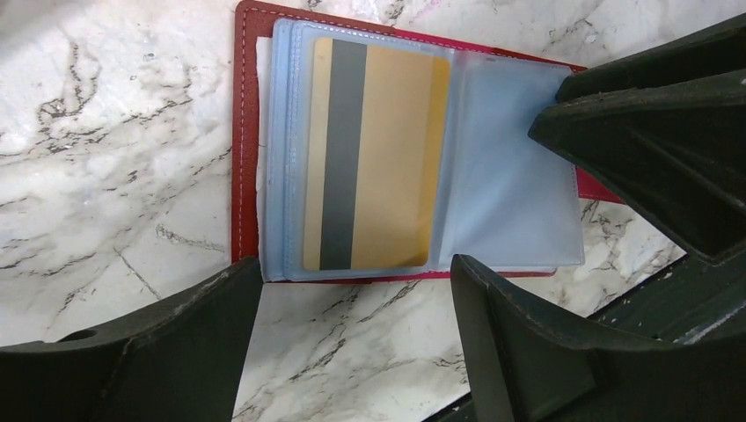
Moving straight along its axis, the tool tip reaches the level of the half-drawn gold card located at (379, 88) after 54 mm.
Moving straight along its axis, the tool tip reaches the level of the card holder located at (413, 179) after 30 mm.
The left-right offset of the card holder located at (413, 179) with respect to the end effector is 22 mm right.
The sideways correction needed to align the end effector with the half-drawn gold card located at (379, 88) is 9 mm right.
